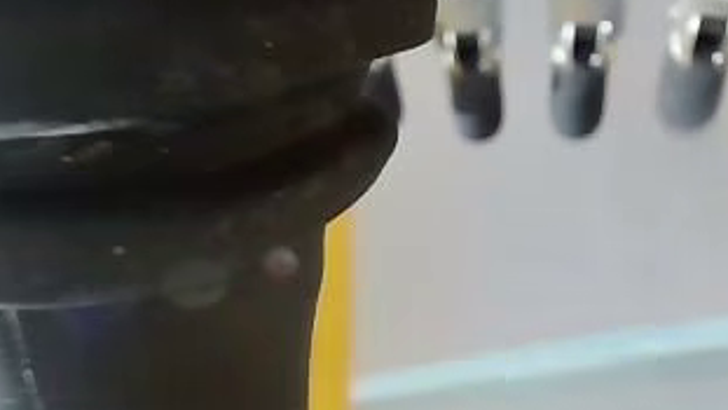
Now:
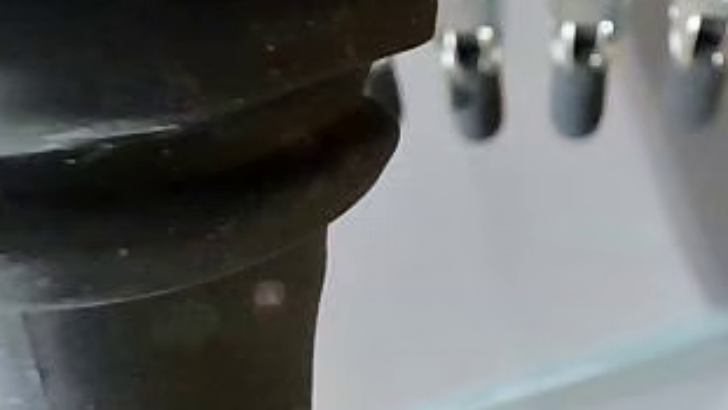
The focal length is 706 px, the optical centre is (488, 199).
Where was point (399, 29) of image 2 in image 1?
on the gripper
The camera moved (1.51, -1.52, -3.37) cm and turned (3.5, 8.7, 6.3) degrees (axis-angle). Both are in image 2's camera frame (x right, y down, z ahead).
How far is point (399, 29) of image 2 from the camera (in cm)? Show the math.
Match in image 1: it moves with the camera, so can't triangulate
Depth ~ 7.2 cm
